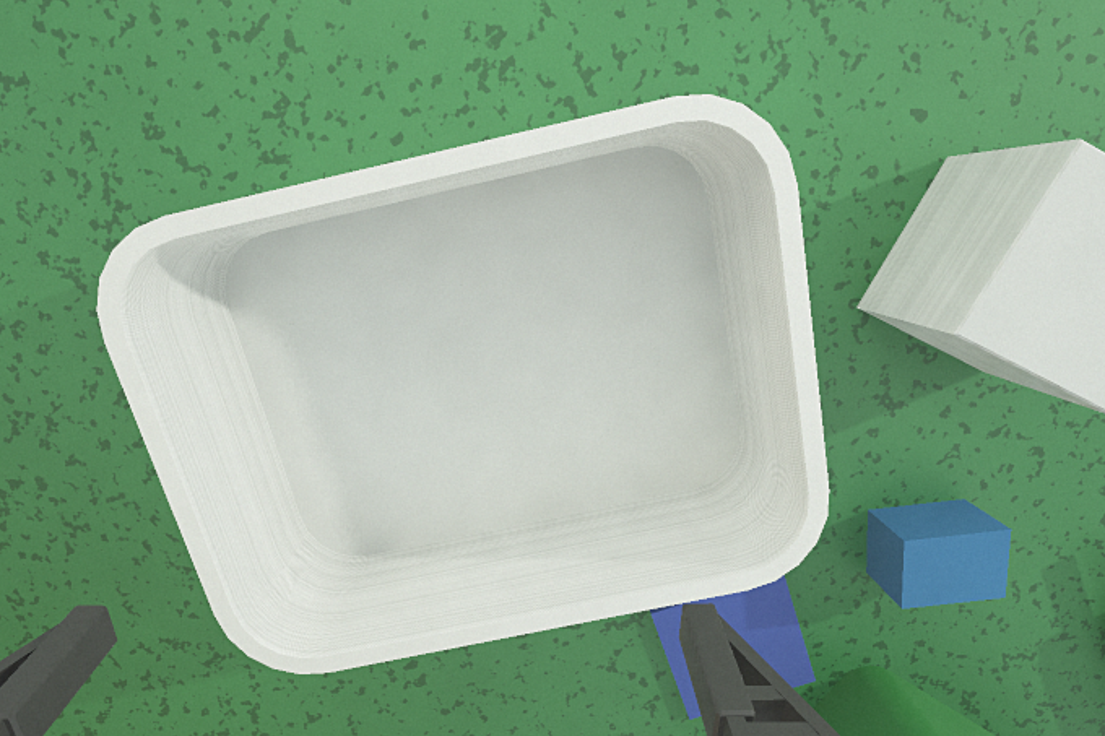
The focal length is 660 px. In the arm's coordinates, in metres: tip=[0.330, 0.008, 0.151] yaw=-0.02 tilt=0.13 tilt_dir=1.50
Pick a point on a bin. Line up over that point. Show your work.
Bin: at (483, 385)
Where the gripper would land: (468, 391)
Gap right in the image ≈ 0.006 m
Gap up in the image ≈ 0.003 m
Image right, in the arm's axes = (cos(yaw), sin(yaw)) = (cos(-0.02), sin(-0.02)) = (1.000, -0.020)
Image up, in the arm's axes = (-sin(yaw), cos(yaw)) = (0.020, 1.000)
Move = gap right × image right + gap up × image up = 0.006 × (1.000, -0.020) + 0.003 × (0.020, 1.000) = (0.006, 0.003) m
Goal = tip + move = (0.330, 0.008) + (0.006, 0.003) = (0.336, 0.011) m
Length of the move = √(0.006² + 0.003²) = 0.007 m
Lined up to begin with (within 0.02 m)? 0.007 < 0.02, so yes
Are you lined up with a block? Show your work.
Block: at (1014, 268)
Where the gripper would land: (468, 391)
Gap right in the image ≈ 0.163 m
Gap up in the image ≈ 0.052 m
Image right, in the arm's axes = (cos(yaw), sin(yaw)) = (cos(-0.02), sin(-0.02)) = (1.000, -0.020)
Image up, in the arm's axes = (-sin(yaw), cos(yaw)) = (0.020, 1.000)
Move = gap right × image right + gap up × image up = 0.163 × (1.000, -0.020) + 0.052 × (0.020, 1.000) = (0.164, 0.049) m
Goal = tip + move = (0.330, 0.008) + (0.164, 0.049) = (0.494, 0.057) m
Length of the move = √(0.164² + 0.049²) = 0.171 m
Lined up (within 0.02 m)? 0.171 ≥ 0.02, so no
